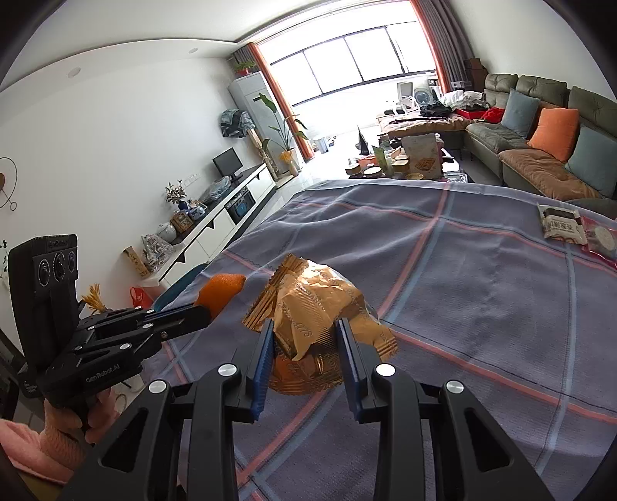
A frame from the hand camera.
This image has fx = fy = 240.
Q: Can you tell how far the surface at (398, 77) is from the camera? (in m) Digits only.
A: 3.135
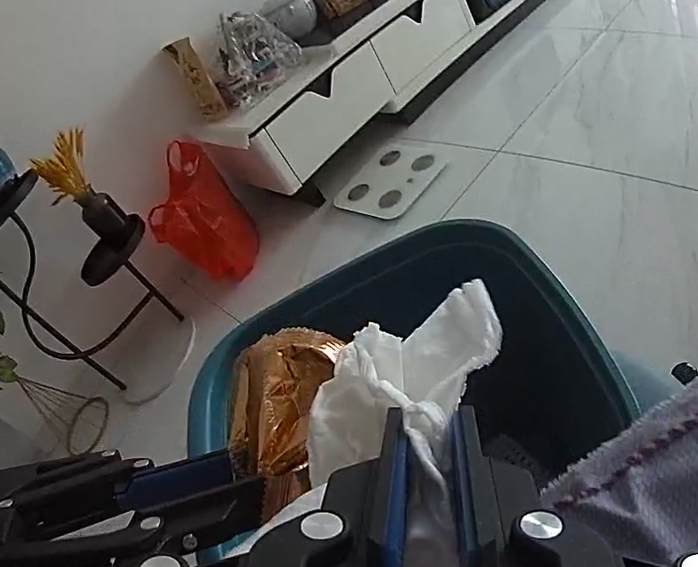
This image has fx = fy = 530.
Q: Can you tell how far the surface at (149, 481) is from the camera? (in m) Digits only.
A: 0.185
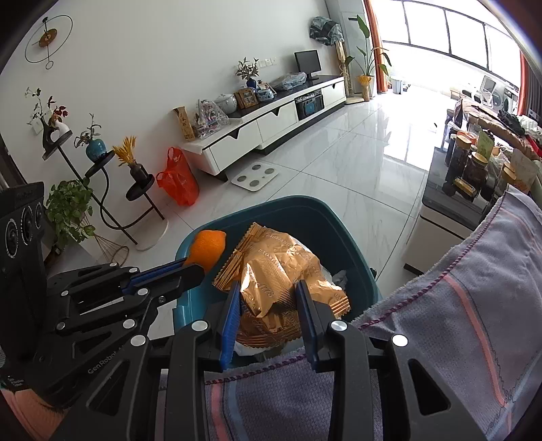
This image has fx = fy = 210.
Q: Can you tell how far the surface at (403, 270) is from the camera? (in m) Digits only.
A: 0.806
